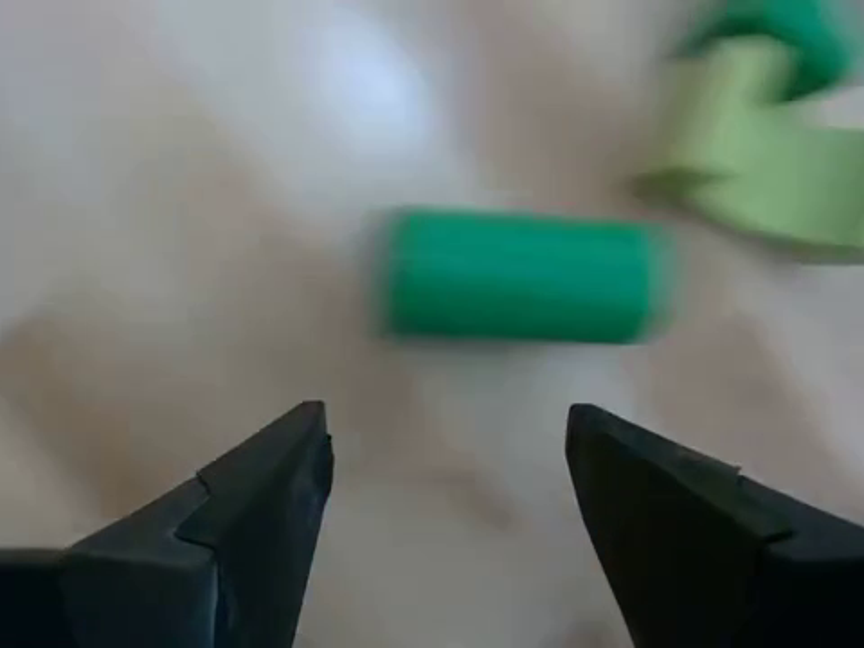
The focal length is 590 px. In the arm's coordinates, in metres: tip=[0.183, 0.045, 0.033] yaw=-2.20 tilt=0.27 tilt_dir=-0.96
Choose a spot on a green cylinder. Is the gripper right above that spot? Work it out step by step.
Green cylinder: at (521, 274)
Where the gripper would land: (428, 383)
Error right in the image ≈ 0.015 m
Error up in the image ≈ 0.028 m
Image right, in the arm's axes = (cos(yaw), sin(yaw)) = (cos(-2.20), sin(-2.20)) = (-0.589, -0.808)
Image up, in the arm's axes = (-sin(yaw), cos(yaw)) = (0.808, -0.589)
Move = error right × image right + error up × image up = 0.015 × (-0.589, -0.808) + 0.028 × (0.808, -0.589) = (0.014, -0.029) m
Target = tip + move = (0.183, 0.045) + (0.014, -0.029) = (0.197, 0.016) m
Length of the move = √(0.014² + (-0.029)²) = 0.032 m
Lined up (within 0.02 m)? 0.032 ≥ 0.02, so no
